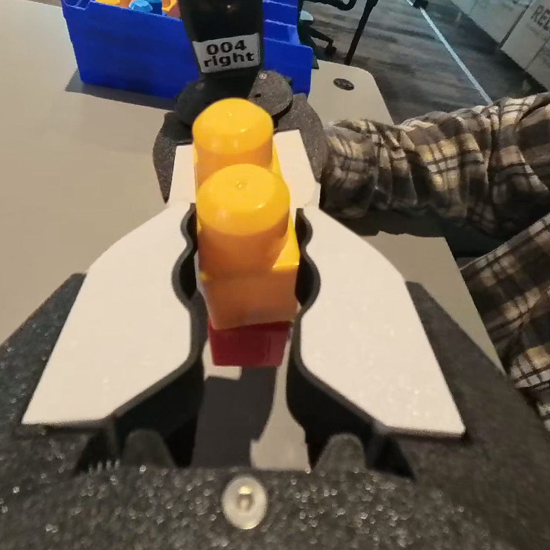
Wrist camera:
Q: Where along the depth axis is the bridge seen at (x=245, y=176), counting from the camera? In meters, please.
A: approximately 0.109 meters
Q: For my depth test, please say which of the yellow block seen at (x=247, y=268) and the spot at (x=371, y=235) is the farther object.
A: the spot at (x=371, y=235)
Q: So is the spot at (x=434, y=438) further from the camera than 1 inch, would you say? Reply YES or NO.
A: YES
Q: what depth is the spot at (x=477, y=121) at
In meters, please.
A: approximately 0.392 meters
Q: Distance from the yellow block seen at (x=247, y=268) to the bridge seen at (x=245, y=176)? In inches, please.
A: approximately 1.1 inches
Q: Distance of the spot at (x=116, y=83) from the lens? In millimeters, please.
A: approximately 446 millimeters
